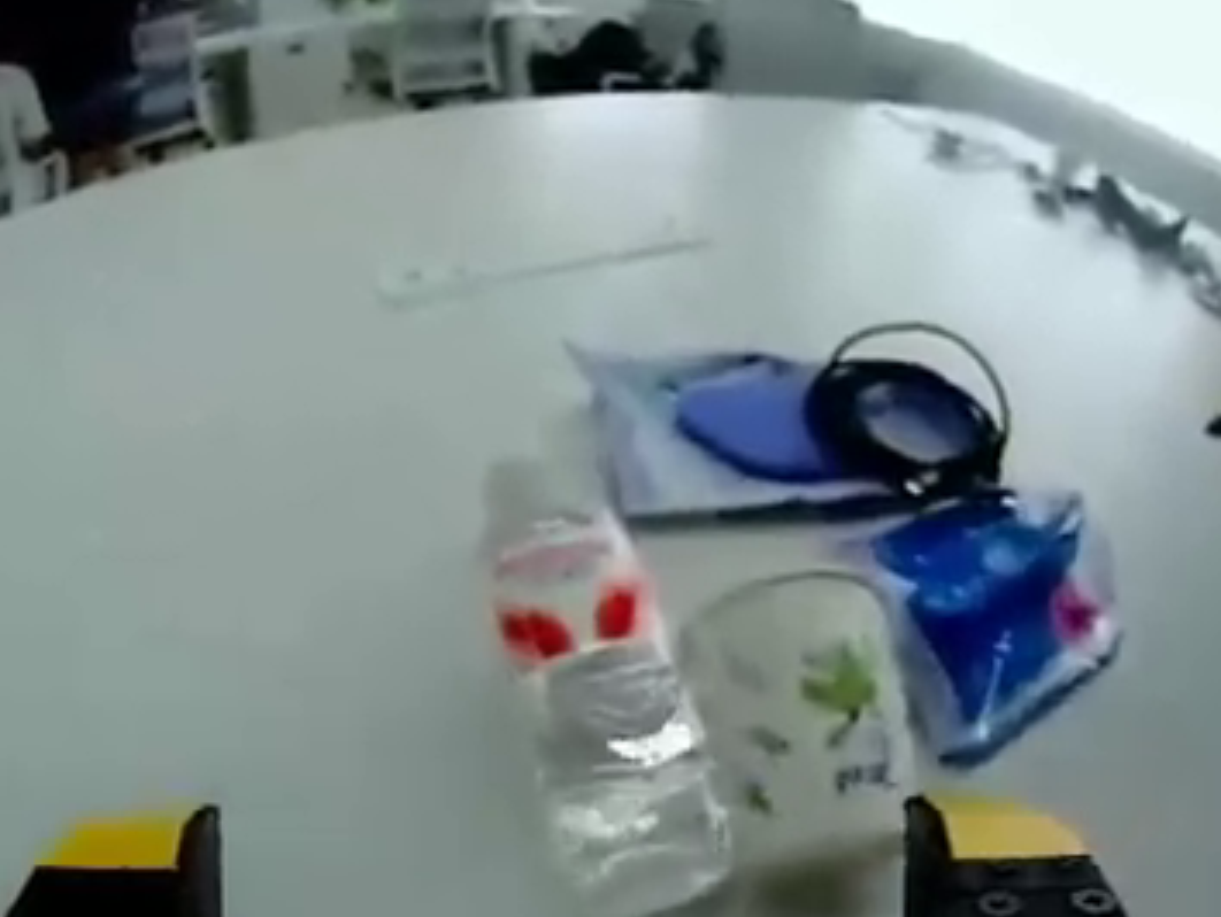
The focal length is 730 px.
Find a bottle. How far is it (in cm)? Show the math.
Position in the image: (619, 739)
Edges: (529, 700), (673, 663)
Size in the image = √((673 - 529)² + (700 - 663)²) = 149 px
Physical size ≈ 4.1 cm
Distance from the camera = focal length · physical size / size in the image = 730 · 4.1 / 149 = 20.1 cm
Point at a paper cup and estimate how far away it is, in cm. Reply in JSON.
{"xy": [788, 660], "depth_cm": 19.2}
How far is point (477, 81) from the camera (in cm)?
289.5
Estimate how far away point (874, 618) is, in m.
0.20
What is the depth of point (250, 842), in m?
0.20
